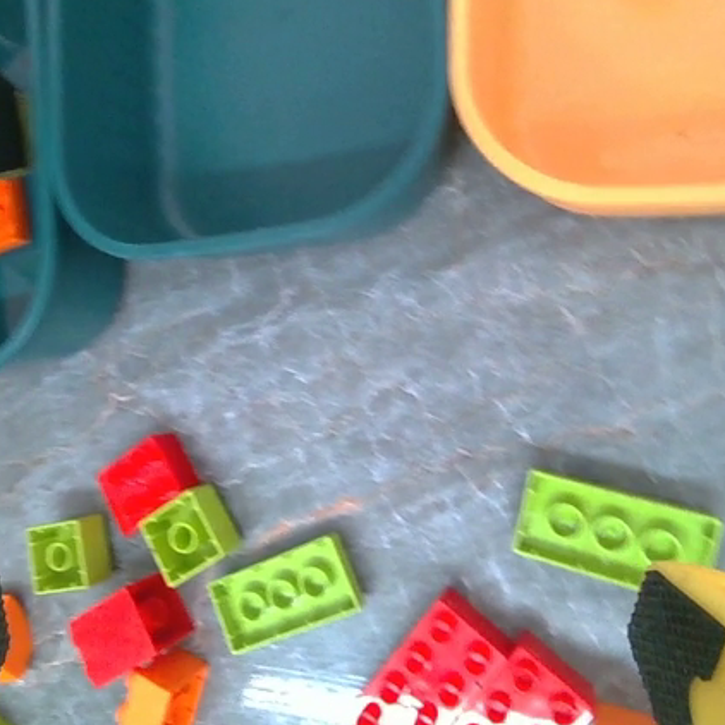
Of the red plate and the green brick, the camera is closer to the red plate.
From where the picture was taken, the orange tub is about 249 mm away.
The straight-line distance between the red plate at (461, 681) and the orange tub at (651, 107) is 226 mm.
The green brick is roughly 33 mm across.
